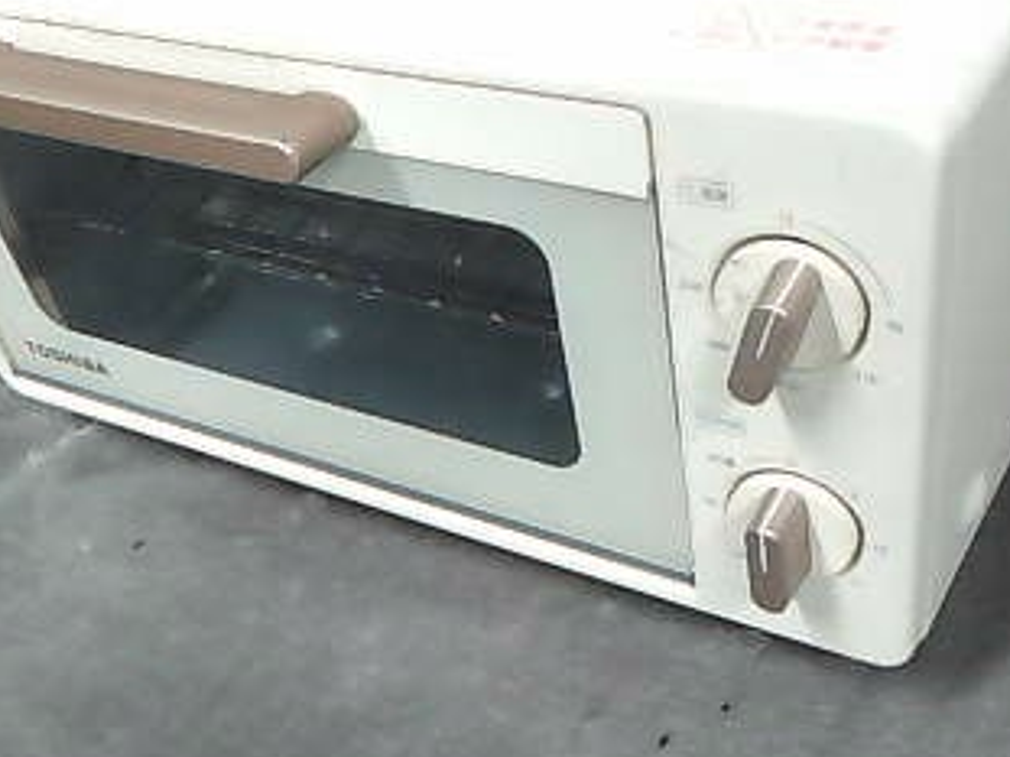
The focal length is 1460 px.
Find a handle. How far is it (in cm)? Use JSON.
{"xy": [241, 131], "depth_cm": 36.0}
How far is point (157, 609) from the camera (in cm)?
52.1
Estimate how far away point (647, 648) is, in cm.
46.5
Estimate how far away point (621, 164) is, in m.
0.330
